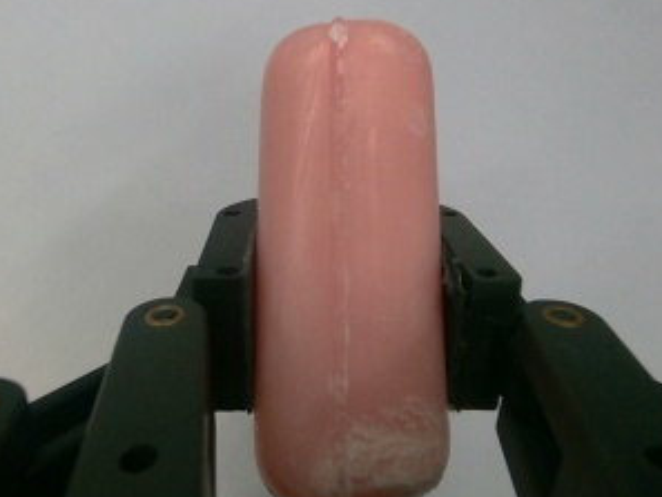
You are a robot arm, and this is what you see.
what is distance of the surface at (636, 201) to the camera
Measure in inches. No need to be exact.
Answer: 8
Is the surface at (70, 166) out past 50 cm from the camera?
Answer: no
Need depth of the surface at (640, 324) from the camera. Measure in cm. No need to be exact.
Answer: 19
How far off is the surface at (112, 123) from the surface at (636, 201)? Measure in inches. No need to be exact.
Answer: 9
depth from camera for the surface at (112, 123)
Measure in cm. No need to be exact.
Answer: 20
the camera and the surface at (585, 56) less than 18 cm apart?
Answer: no
